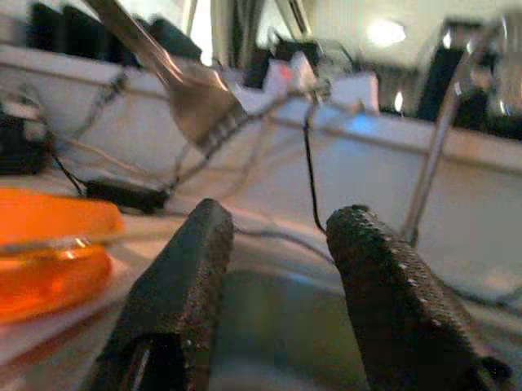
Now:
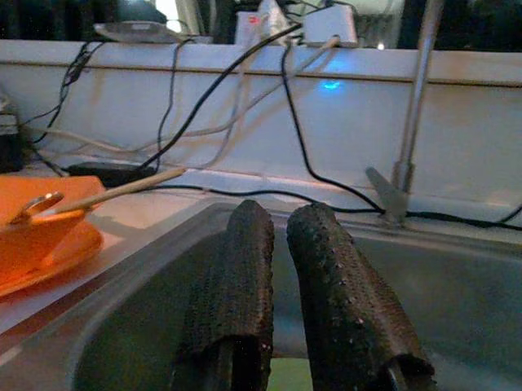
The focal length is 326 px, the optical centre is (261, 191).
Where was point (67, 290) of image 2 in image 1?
[73, 318]
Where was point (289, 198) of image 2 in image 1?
[292, 244]
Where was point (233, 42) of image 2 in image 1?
[262, 88]
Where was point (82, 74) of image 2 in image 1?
[115, 95]
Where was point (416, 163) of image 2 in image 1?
[421, 231]
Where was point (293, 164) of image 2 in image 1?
[302, 211]
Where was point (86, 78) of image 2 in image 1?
[117, 99]
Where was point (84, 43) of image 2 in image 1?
[121, 66]
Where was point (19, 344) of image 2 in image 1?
[23, 375]
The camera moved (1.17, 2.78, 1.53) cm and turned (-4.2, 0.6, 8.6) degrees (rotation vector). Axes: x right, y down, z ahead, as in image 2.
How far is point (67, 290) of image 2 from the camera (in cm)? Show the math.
In image 1: (73, 318)
Lens distortion: small
Without the rotation = (73, 318) rotated by (4.2, -0.6, -8.6) degrees = (93, 318)
Disparity in y = 318 - 290 = 28 px
Pixels from centre = 318 - 191 = 127 px
Depth = (focal length * move down - pixels from centre * move ahead) / disparity = (326 * 2.78 - 127 * 1.53) / 28 = (906.28 - 194.31) / 28 = 711.97 / 28 = 25.4 cm
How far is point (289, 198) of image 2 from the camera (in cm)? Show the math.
In image 1: (292, 244)
Lens distortion: small
Without the rotation = (292, 244) rotated by (4.2, -0.6, -8.6) degrees = (294, 215)
Disparity in y = 215 - 198 = 17 px
Pixels from centre = 215 - 191 = 24 px
Depth = (focal length * move down - pixels from centre * move ahead) / disparity = (326 * 2.78 - 24 * 1.53) / 17 = (906.28 - 36.72) / 17 = 869.56 / 17 = 51.2 cm
